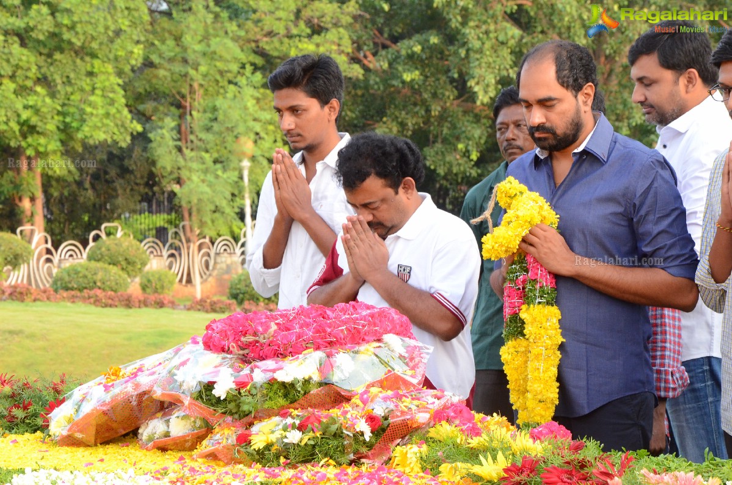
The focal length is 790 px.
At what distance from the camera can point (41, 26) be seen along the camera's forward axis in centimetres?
1450

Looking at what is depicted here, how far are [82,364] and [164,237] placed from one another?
11.6 m

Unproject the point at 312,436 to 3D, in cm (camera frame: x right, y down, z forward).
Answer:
(-16, 57, 233)

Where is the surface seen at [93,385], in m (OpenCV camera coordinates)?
(-0.98, 0.52, 2.85)

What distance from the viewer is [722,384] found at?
258cm

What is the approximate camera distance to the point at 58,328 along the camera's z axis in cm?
827

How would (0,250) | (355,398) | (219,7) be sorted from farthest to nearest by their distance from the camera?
(219,7) → (0,250) → (355,398)

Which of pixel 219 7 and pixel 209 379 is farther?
pixel 219 7

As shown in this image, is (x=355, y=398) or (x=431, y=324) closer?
(x=355, y=398)

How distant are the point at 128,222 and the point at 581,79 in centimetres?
1689

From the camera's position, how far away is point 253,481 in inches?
86.4

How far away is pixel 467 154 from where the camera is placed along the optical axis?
17.3m

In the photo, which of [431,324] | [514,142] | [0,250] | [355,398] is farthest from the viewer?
[0,250]

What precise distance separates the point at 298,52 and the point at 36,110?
5651mm

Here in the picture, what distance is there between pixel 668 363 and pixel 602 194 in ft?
2.51

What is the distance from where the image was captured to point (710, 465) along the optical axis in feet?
6.57

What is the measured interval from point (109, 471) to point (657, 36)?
9.88 ft

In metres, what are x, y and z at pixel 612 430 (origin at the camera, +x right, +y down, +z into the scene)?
(0.85, 0.65, 2.74)

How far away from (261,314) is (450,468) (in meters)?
0.95

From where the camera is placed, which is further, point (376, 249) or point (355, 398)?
point (376, 249)

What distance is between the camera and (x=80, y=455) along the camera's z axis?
2629mm

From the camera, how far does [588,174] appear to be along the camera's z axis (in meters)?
2.87

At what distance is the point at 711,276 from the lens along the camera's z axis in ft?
8.50
